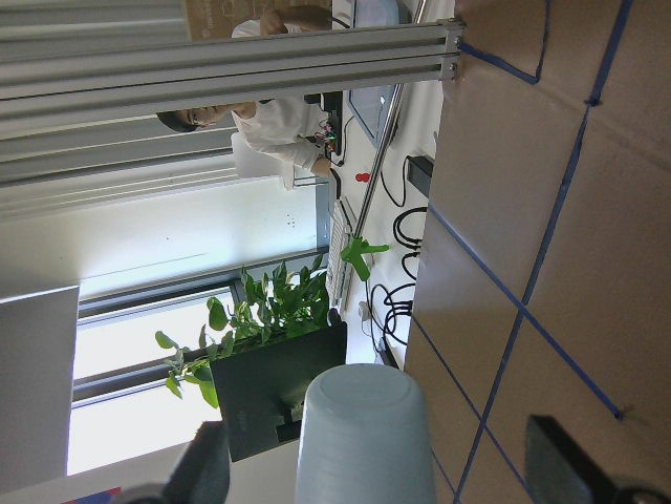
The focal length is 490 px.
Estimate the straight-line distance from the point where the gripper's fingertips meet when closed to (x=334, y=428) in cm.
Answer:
5.8

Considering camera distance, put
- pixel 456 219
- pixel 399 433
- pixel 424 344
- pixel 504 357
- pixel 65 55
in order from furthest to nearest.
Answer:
pixel 424 344 > pixel 456 219 > pixel 504 357 > pixel 65 55 > pixel 399 433

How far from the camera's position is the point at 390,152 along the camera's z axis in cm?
102.8

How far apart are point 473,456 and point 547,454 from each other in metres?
0.731

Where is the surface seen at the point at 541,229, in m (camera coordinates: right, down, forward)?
(0.218, -0.024, 0.522)

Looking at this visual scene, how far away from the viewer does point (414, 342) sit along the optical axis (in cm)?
92.0

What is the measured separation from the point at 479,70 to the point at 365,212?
1.603 feet

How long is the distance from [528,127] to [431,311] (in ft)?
1.284

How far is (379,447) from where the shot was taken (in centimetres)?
20.9

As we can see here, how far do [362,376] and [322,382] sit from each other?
0.020 metres

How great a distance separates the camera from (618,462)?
484 millimetres

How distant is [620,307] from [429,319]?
0.412 m

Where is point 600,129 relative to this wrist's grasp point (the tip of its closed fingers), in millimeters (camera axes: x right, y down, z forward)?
(217, -164, 264)

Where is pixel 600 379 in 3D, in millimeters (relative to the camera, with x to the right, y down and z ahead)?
(262, 127, 485)

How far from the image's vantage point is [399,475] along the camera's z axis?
209 millimetres

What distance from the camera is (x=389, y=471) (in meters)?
0.208

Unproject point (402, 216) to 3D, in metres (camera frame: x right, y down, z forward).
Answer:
(0.113, -0.062, 0.855)

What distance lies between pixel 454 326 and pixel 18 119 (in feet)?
2.022

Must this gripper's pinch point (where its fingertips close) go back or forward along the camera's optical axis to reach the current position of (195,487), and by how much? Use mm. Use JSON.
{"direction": "back", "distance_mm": 48}

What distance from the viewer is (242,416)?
1182mm

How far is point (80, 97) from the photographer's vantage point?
471 millimetres

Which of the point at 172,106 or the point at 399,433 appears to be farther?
the point at 172,106

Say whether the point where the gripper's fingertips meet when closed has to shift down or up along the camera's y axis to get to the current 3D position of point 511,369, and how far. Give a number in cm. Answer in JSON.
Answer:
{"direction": "down", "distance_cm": 9.4}

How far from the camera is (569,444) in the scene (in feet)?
0.409

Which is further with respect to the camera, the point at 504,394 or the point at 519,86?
the point at 504,394

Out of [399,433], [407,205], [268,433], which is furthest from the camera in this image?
[268,433]

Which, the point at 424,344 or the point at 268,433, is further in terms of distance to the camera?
the point at 268,433
